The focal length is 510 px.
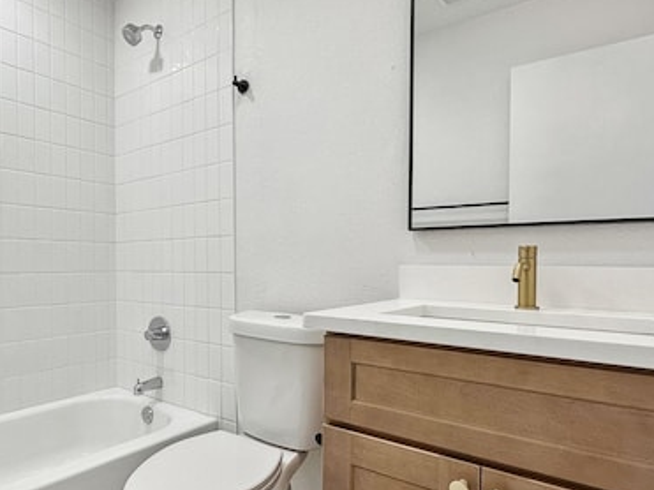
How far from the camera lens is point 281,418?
4.85 ft

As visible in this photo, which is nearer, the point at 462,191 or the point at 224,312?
the point at 462,191

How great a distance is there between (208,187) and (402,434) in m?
1.31

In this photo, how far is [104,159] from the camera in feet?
7.61

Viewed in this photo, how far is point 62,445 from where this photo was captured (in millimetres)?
2007

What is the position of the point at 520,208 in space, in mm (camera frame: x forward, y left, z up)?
(1439, -481, 88)

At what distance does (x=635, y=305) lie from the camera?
1278 millimetres

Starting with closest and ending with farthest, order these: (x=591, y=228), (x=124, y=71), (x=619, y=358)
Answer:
(x=619, y=358) < (x=591, y=228) < (x=124, y=71)

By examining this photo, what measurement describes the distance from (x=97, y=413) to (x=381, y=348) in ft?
5.43

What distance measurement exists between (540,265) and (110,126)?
76.3 inches

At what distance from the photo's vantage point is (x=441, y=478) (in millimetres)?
978

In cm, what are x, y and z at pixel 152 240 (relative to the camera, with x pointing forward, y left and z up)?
(220, 79, 2)

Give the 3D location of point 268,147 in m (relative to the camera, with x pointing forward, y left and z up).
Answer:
(1.87, 0.22, 0.35)

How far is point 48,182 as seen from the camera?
2055 mm

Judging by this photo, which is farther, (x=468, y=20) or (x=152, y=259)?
(x=152, y=259)

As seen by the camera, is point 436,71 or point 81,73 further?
point 81,73

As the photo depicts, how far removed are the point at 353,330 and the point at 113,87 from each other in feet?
6.34

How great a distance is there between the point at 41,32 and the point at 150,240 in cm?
99

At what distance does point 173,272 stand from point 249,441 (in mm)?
885

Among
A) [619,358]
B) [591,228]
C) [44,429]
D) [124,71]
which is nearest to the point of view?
[619,358]

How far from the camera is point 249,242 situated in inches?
75.2

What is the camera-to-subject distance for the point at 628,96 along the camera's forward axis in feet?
4.39

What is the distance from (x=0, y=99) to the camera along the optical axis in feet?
6.20
